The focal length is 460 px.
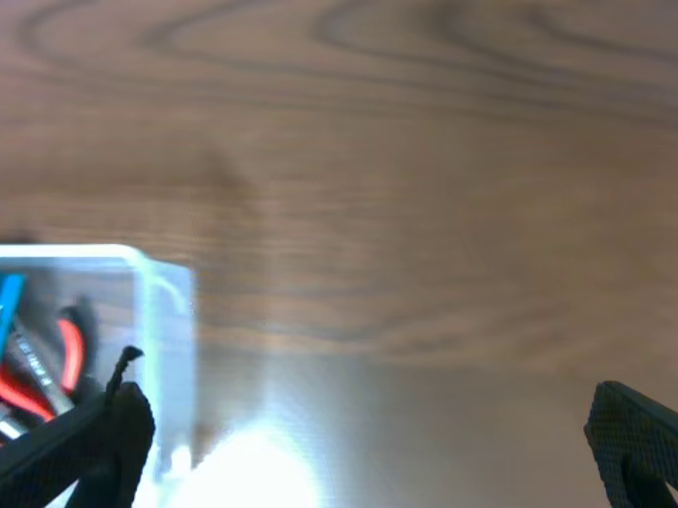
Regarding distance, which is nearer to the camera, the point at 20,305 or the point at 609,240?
the point at 609,240

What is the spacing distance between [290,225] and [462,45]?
196 mm

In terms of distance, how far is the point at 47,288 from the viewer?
1.217ft

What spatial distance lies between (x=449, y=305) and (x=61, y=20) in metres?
0.39

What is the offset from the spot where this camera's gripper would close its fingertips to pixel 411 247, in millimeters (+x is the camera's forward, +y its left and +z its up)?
(257, -51, 39)

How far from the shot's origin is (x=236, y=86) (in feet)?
1.21

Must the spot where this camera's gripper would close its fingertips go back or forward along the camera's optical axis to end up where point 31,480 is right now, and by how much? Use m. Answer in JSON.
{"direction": "back", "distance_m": 0.030}

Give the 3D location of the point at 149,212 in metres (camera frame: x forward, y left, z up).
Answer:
(0.371, 0.149, 0.033)

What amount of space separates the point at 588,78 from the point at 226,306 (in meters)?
0.33

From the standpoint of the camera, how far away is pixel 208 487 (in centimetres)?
35.6

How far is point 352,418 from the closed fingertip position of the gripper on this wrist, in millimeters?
270

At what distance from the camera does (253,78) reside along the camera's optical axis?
368mm

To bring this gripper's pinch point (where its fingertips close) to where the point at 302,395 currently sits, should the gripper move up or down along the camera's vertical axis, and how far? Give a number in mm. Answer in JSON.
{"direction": "down", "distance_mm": 74}

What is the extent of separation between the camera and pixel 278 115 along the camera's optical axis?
1.198ft

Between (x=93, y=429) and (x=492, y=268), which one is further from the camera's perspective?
(x=492, y=268)

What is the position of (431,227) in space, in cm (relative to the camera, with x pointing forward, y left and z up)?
(35.1, -7.2, 2.0)

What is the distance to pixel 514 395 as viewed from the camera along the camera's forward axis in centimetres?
33.9

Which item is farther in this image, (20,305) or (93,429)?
(20,305)

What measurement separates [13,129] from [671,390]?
556mm

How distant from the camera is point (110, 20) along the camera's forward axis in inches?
15.00

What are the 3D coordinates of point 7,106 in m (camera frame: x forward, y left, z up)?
(0.385, 0.268, 0.120)

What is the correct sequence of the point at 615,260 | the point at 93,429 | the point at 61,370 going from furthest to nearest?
1. the point at 61,370
2. the point at 615,260
3. the point at 93,429

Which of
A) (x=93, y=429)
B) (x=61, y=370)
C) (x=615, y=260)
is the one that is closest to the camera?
(x=93, y=429)

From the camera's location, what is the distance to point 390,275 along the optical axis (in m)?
0.35

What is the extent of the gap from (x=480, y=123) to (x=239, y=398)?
28.4cm

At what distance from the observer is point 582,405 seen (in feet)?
1.10

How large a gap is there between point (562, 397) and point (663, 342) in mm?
87
